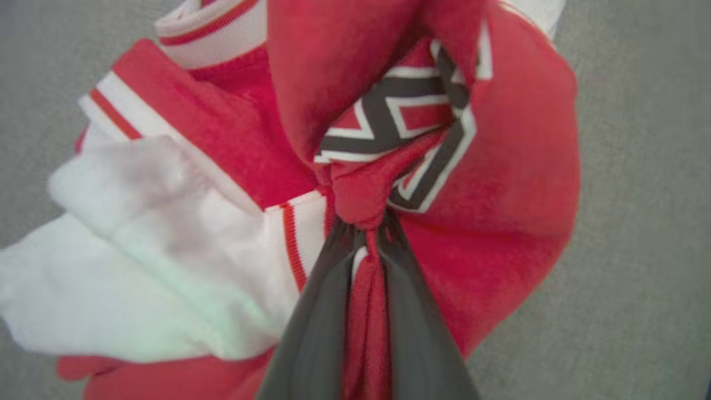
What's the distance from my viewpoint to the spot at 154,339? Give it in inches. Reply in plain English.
Looking through the camera, the spot at 154,339 is about 3.8 in away.
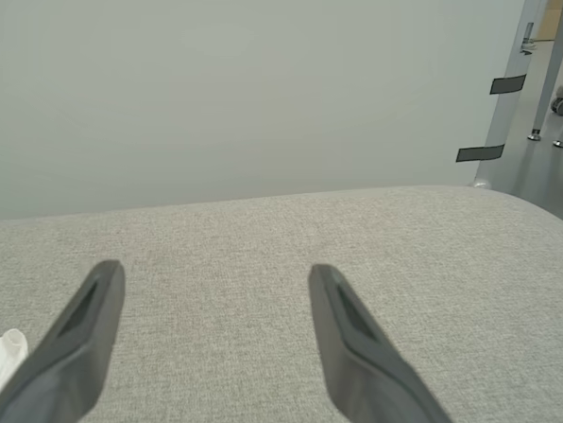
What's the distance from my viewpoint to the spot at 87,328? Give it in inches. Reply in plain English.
Looking through the camera, the spot at 87,328 is about 3.1 in away.
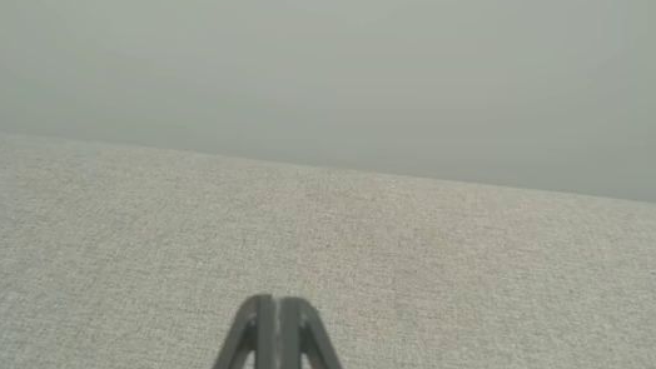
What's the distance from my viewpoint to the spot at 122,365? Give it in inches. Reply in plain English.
Looking through the camera, the spot at 122,365 is about 10.3 in away.
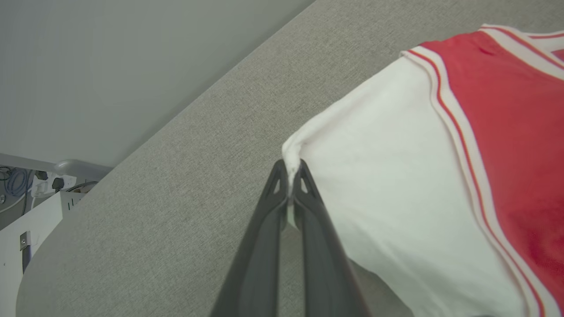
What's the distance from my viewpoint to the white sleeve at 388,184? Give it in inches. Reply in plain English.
Looking through the camera, the white sleeve at 388,184 is about 5.4 in away.
